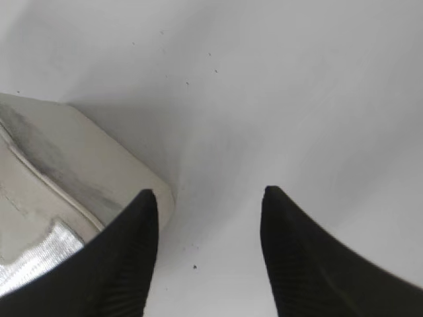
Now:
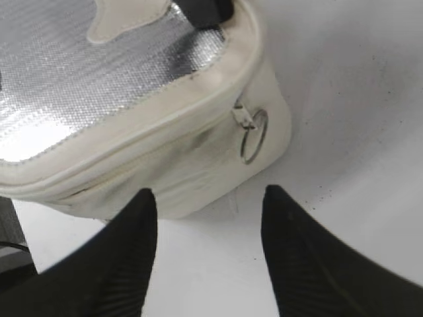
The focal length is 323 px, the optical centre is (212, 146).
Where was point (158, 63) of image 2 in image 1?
hidden
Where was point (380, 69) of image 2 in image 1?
[234, 170]
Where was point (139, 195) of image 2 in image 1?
on the gripper
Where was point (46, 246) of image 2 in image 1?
out of view
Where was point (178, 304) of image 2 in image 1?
out of view
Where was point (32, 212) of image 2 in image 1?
out of view
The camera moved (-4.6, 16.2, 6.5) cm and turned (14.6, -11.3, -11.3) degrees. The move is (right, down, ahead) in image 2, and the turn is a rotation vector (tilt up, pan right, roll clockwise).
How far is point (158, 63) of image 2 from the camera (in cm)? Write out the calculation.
Match in image 1: hidden, so can't triangulate
Estimated depth ≈ 12.9 cm
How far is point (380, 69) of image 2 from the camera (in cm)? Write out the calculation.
Match in image 1: (234, 170)
Lens distortion: small
Corrected for the turn = (234, 170) rotated by (-14.6, 11.3, 11.3) degrees = (288, 269)
Disparity in y = 269 - 69 = 200 px
Pixels from centre = 269 - 146 = 123 px
Depth = (focal length · move down - pixels from centre · move ahead) / disparity = (323 · 16.2 - 123 · 6.5) / 200 = (5232.6 - 799.5) / 200 = 4433.1 / 200 = 22.2 cm
